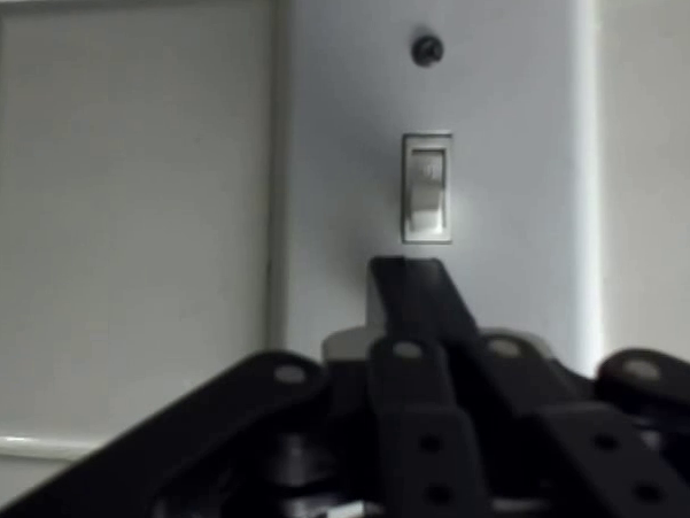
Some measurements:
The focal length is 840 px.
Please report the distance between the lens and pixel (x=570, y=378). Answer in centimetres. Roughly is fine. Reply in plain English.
About 13 cm from the camera.

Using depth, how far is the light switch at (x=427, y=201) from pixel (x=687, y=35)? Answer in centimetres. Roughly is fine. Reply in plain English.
Somewhere around 6 cm.

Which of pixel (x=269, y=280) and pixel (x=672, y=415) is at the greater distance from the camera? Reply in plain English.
Pixel (x=269, y=280) is the farther one.

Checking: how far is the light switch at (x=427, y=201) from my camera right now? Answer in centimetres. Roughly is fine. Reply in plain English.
Estimated at 18 cm.

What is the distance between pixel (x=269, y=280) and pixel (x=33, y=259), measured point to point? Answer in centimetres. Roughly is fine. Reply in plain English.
They're about 6 cm apart.

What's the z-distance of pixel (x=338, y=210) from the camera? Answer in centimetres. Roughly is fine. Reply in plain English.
It's roughly 18 cm from the lens.

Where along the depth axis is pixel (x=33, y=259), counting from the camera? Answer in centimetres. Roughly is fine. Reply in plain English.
Close to 20 cm.

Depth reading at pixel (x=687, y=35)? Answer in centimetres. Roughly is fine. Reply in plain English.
That's 18 cm.

